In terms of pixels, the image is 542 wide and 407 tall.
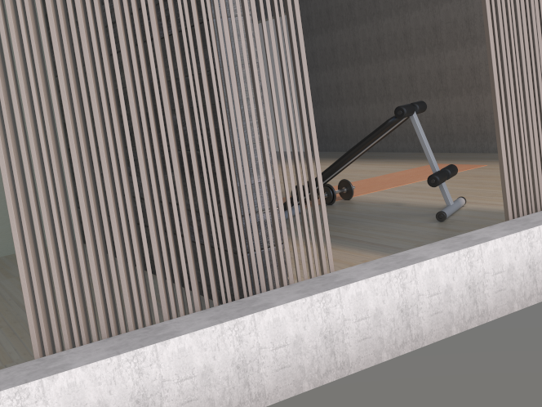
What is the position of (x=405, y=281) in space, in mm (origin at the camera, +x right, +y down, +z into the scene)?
(485, 280, 2627)

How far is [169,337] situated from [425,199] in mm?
3509

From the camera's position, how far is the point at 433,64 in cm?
798

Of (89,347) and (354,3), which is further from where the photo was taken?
(354,3)

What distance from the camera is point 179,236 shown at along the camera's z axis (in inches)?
95.0

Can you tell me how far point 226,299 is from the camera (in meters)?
3.36

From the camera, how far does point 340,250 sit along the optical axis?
13.6 feet

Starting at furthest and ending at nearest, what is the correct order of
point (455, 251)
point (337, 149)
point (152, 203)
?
point (337, 149)
point (455, 251)
point (152, 203)

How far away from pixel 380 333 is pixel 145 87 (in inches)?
46.4

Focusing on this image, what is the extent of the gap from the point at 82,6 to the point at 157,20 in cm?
25

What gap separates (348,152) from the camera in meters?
4.82

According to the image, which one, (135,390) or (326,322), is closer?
(135,390)

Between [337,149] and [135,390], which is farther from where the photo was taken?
[337,149]

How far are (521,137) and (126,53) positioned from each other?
181 centimetres

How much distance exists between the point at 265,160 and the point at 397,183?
395 cm

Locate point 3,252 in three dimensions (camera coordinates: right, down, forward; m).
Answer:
(-2.03, 0.37, 5.53)

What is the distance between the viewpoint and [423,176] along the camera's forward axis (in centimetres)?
657

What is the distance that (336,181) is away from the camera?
7.07 meters

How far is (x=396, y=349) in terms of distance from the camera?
8.62 feet

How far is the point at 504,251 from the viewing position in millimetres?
2865

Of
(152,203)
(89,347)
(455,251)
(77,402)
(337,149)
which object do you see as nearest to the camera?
(77,402)

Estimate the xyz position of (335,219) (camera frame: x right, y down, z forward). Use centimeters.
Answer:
(45, 11, 512)

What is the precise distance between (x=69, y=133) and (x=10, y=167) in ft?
0.66
